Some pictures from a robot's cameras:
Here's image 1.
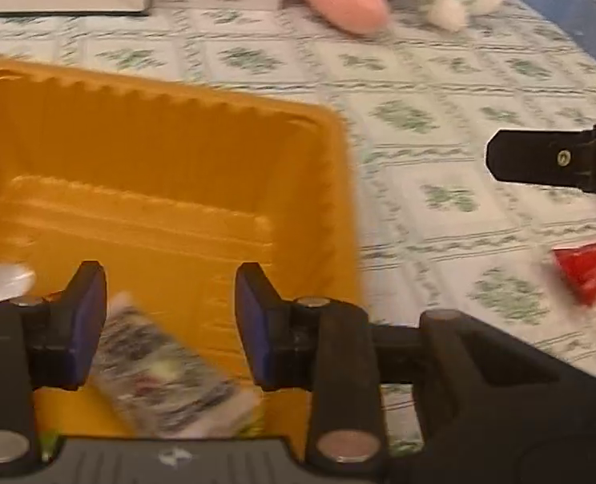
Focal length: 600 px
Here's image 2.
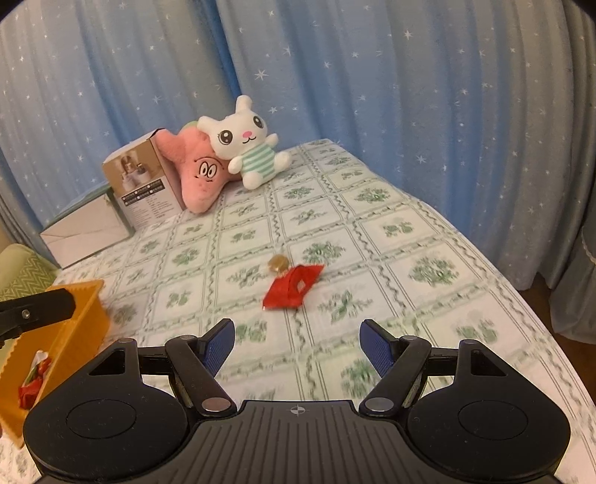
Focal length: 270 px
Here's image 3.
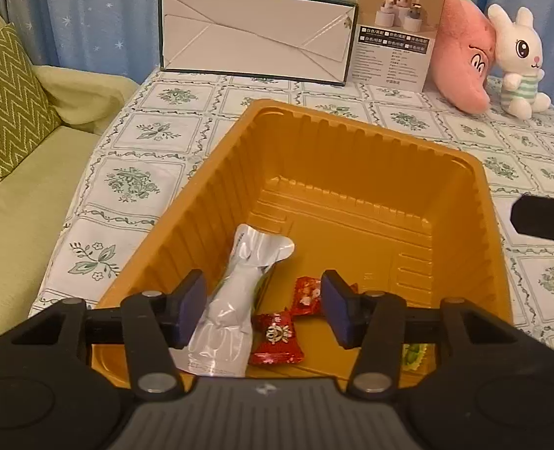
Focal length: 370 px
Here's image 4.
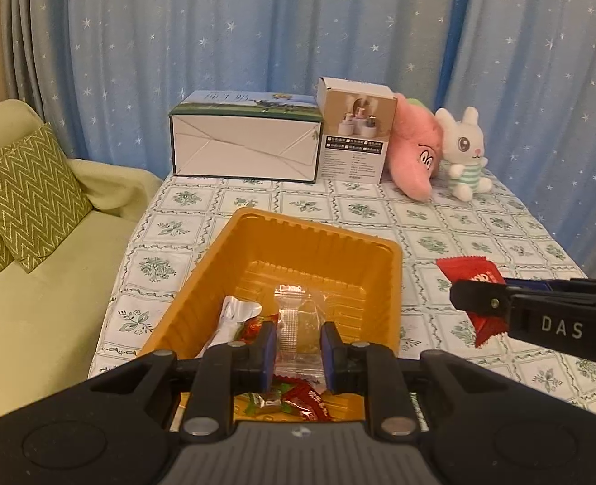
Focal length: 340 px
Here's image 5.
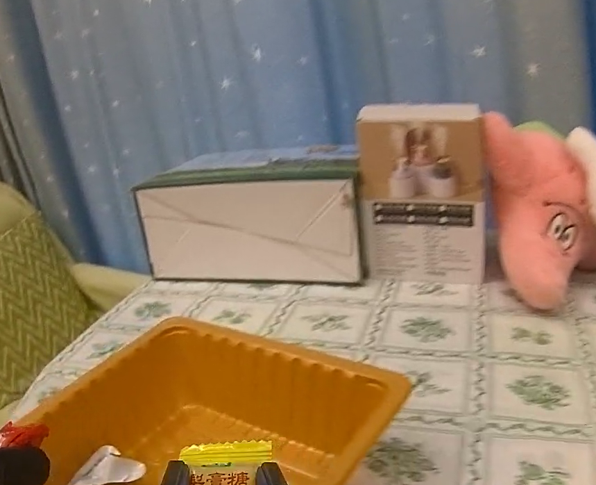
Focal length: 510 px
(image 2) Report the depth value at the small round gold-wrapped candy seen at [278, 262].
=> 34.1 centimeters
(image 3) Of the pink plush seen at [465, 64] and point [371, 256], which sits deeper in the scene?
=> the pink plush seen at [465, 64]
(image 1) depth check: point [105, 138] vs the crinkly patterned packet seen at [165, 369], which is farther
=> point [105, 138]
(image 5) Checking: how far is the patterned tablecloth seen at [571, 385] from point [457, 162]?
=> 25.2 centimeters
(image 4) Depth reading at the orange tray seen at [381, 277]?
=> 40.0 centimeters
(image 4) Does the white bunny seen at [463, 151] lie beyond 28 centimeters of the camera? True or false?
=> true
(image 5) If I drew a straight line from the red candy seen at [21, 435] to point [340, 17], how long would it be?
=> 86.0 centimeters
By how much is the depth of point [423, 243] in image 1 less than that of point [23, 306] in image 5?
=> 72.4 centimeters
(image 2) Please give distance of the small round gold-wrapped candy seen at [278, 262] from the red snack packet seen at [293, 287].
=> 6.3 centimeters
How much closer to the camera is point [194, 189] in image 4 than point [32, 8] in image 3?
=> 25.7 centimeters
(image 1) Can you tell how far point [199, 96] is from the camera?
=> 31.8 centimeters
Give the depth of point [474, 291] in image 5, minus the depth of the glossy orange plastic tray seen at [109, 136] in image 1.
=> 22.3 centimeters
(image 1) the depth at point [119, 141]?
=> 32.6 centimeters
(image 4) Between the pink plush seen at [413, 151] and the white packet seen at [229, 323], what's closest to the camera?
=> the white packet
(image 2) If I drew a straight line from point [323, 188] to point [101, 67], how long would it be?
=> 88.2 centimeters
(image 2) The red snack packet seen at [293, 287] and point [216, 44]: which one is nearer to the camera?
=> the red snack packet seen at [293, 287]
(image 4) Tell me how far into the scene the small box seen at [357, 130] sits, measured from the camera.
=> 60.0 centimeters
